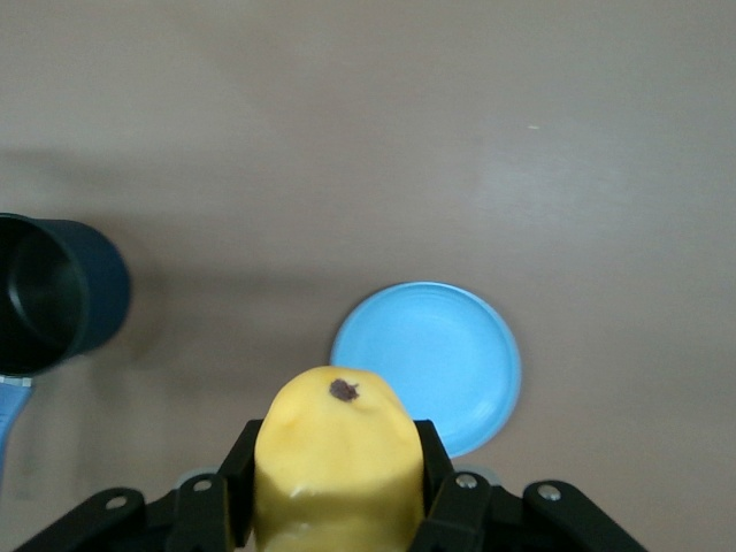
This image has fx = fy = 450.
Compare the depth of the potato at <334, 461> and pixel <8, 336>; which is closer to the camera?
The potato at <334, 461> is nearer the lens.
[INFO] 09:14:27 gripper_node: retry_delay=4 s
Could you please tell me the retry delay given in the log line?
The retry delay is 4 s.
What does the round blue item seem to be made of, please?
Smooth plastic
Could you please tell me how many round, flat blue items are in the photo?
There is one round, flat blue item.
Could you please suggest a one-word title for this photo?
Grasp
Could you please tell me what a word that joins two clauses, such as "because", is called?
It is called a conjunction.
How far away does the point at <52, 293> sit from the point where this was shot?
Roughly 53.5 centimetres.
